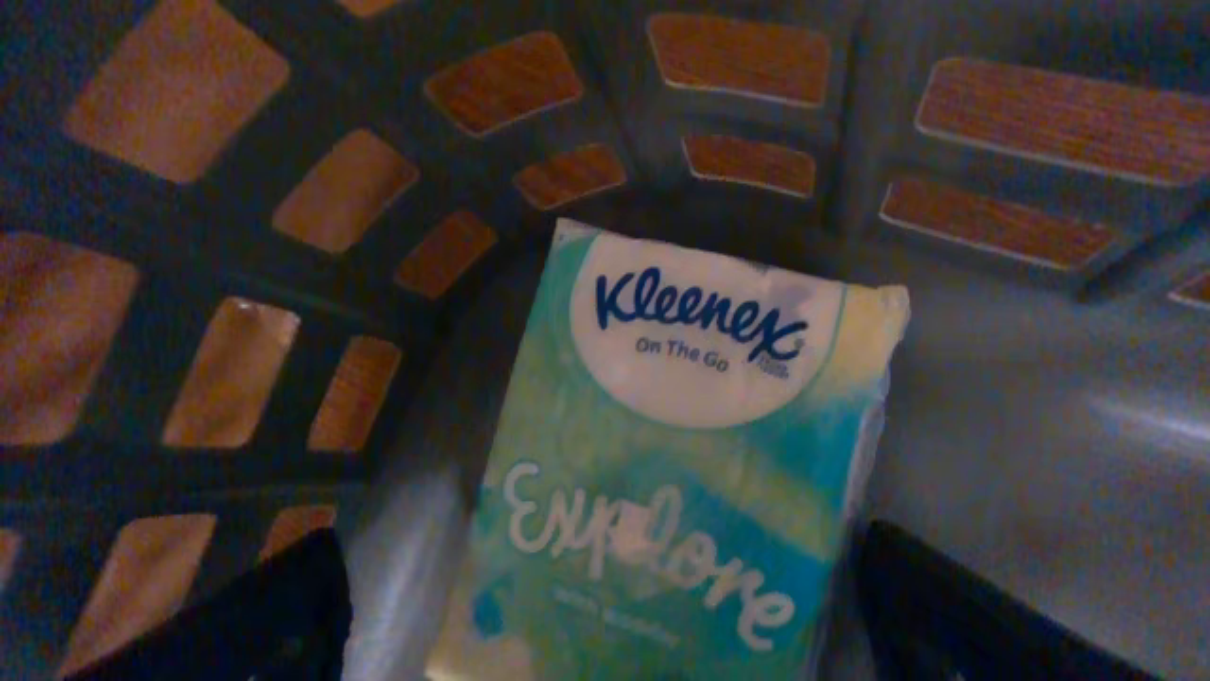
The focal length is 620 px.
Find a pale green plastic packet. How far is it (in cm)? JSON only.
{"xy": [691, 419], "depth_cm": 8.6}
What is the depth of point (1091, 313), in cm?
8.8
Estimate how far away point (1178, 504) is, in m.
0.087
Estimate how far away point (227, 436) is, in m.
0.087
